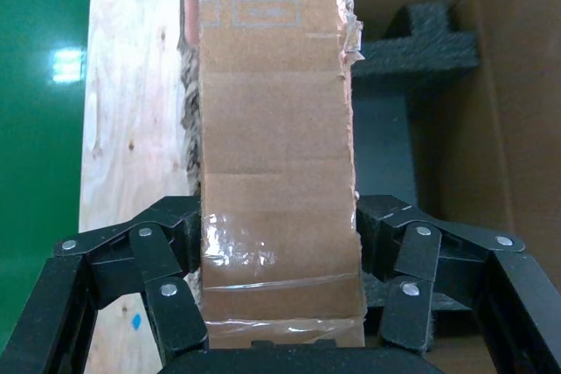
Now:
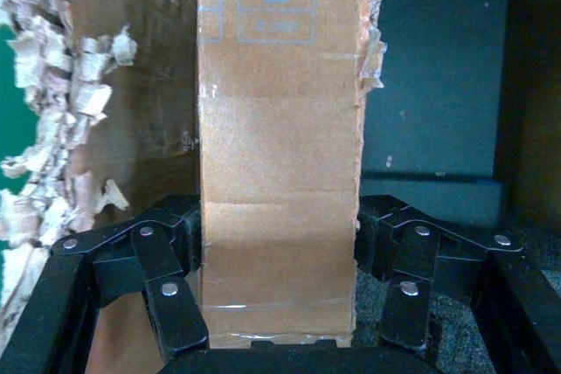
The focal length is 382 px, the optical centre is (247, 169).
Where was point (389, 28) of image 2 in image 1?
hidden
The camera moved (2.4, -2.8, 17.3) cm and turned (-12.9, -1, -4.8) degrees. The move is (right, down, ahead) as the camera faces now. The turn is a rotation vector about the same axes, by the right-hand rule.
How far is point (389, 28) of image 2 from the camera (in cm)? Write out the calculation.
Same point in image 1: hidden, so can't triangulate
Estimated depth ~ 31.8 cm
